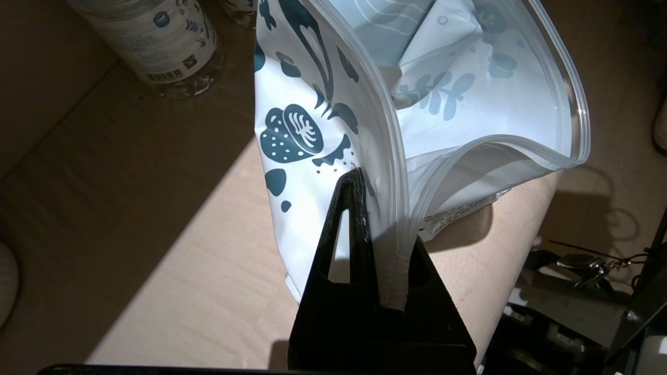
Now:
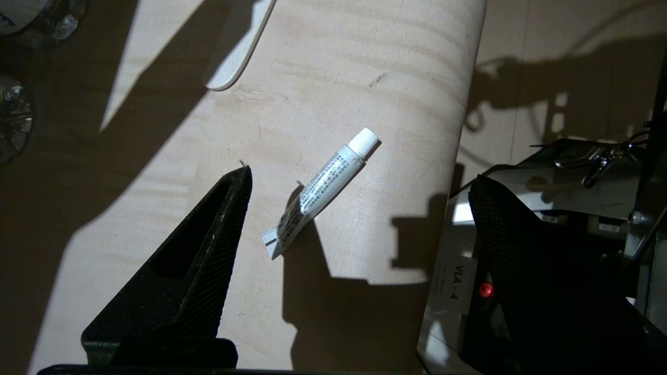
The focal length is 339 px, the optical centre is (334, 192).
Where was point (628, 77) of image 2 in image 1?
[598, 221]
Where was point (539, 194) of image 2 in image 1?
[518, 290]
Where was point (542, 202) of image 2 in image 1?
[520, 298]
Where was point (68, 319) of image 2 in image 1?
[207, 239]
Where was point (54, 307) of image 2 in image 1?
[196, 225]
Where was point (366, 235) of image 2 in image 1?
[487, 248]
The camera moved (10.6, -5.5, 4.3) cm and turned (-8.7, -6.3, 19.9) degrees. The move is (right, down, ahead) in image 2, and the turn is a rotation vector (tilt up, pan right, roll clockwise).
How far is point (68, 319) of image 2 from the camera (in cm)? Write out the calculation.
Same point in image 1: (207, 239)
Lens distortion: small
Without the rotation = (207, 239) rotated by (8.7, 6.3, -19.9) degrees = (263, 220)
Shift in x = 263 - 68 = 195 px
Pixels from centre = 263 - 334 = -71 px
Depth = (focal length · move right - pixels from centre · move ahead) / shift = (339 · 10.6 - (-71) · 4.3) / 195 = (3593.4 - (-305.3)) / 195 = 3898.7 / 195 = 20.0 cm
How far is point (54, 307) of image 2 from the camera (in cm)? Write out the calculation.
Same point in image 1: (196, 225)
Lens distortion: small
Without the rotation = (196, 225) rotated by (8.7, 6.3, -19.9) degrees = (248, 211)
Shift in x = 248 - 54 = 194 px
Pixels from centre = 248 - 334 = -86 px
Depth = (focal length · move right - pixels from centre · move ahead) / shift = (339 · 10.6 - (-86) · 4.3) / 194 = (3593.4 - (-369.8)) / 194 = 3963.2 / 194 = 20.4 cm
